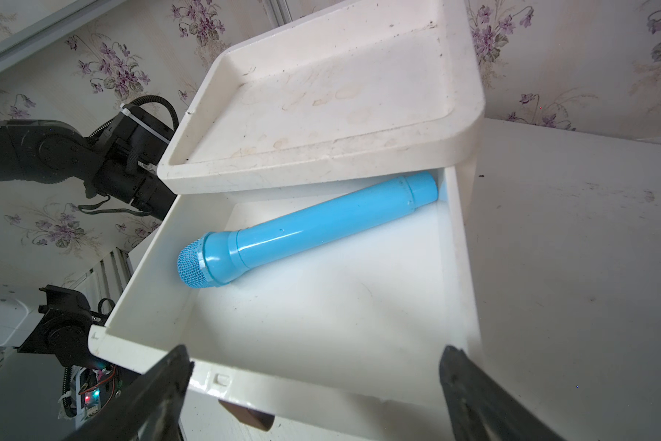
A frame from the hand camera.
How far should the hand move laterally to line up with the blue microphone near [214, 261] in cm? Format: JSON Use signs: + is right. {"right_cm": -8.4}
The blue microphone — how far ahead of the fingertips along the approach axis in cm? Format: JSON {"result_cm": 11.1}
